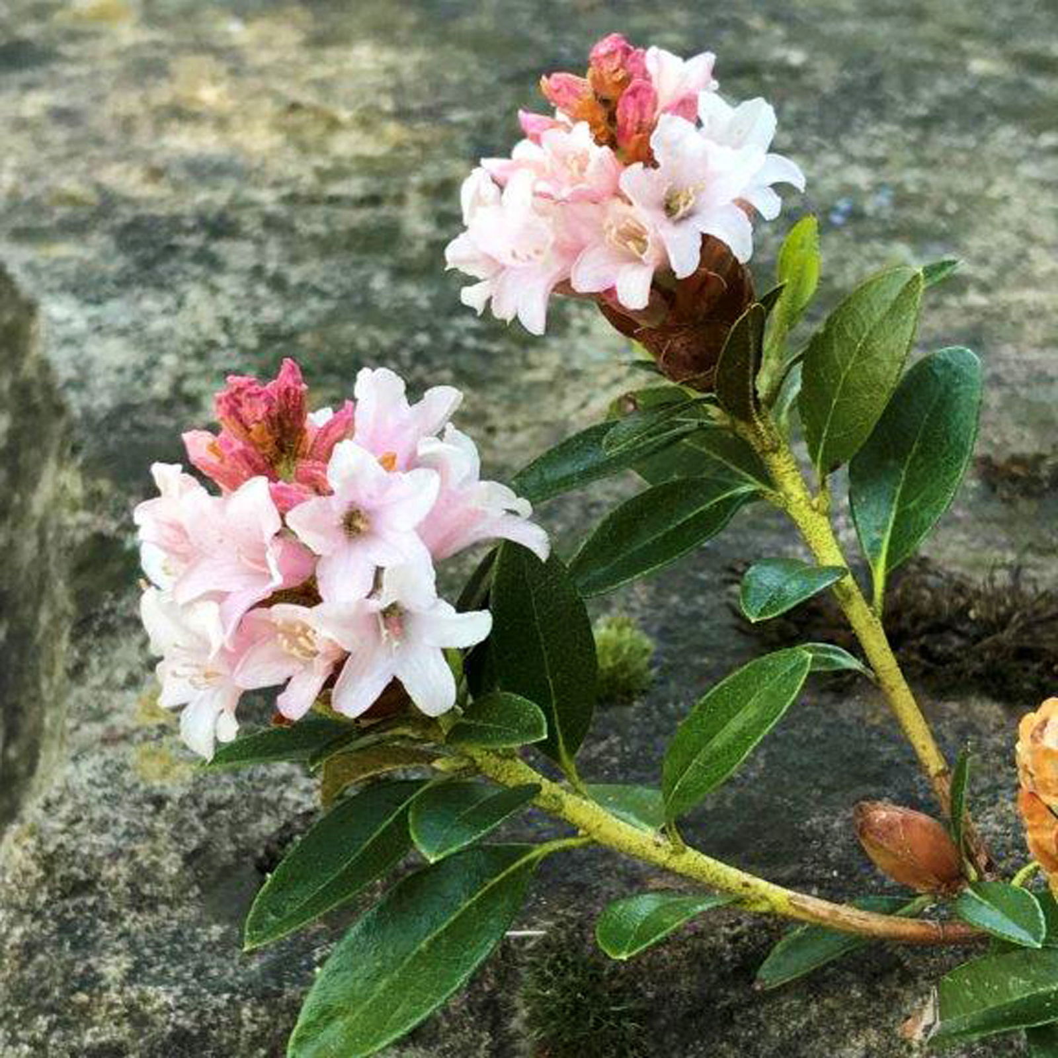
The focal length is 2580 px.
Operator: How wide is the brown terminal bud at [909, 848], so I know how far to open the claw (cm)? Digits only.
Robot: 0.7
Operator: How broad is the flower cluster at [315, 550] (cm)? Digits only.
Robot: 3.6
Operator: Looking at the picture, what's the actual width of the moss clump at [622, 659] (cm)? Digits only.
Robot: 0.7
Operator: What does the green leaf at [914, 458] measure lengthwise (cm)? Digits only.
Robot: 2.8
Operator: Would you mind estimating how wide the pale pink flower at [400, 645] is (cm)? Digits only.
Robot: 1.4
Operator: Set the gripper width for the green leaf at [914, 458]: how wide is it (cm)? Digits only.
Robot: 1.1
